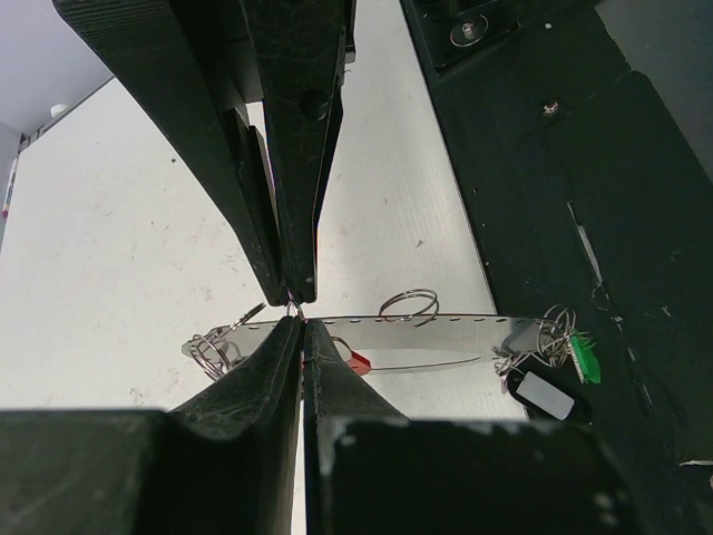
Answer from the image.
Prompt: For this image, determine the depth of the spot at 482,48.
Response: 38.9 centimetres, roughly.

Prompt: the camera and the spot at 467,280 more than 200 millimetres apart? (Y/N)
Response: Y

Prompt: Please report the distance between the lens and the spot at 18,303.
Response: That's 64.4 centimetres.

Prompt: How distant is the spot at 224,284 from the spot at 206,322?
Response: Roughly 4.0 centimetres.

